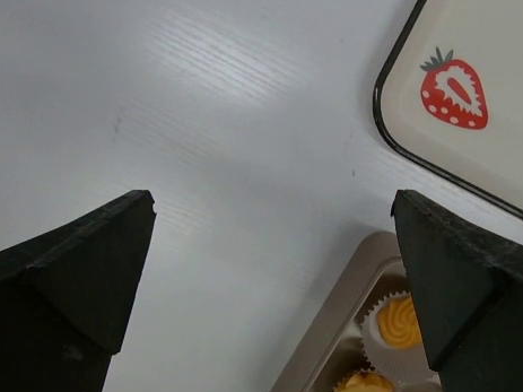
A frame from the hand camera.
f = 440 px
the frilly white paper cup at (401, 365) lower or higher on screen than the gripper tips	lower
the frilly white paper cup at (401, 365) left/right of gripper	right
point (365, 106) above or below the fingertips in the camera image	above
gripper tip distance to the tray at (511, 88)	10 inches
